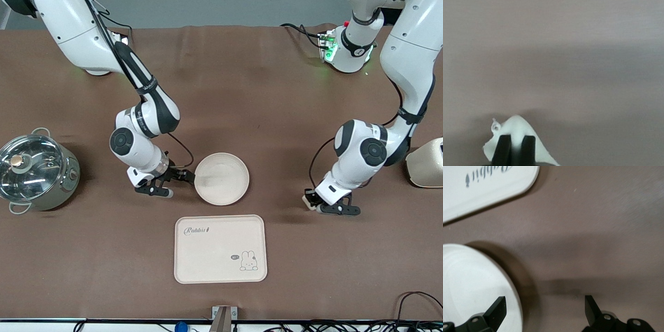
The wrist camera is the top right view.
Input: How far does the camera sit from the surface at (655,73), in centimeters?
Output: 21.7 cm
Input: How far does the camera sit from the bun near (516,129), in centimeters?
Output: 17.0 cm
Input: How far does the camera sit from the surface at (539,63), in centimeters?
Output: 19.5 cm
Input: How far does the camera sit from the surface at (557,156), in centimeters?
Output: 20.3 cm
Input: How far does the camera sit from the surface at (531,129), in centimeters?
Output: 17.9 cm
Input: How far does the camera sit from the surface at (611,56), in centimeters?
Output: 20.7 cm
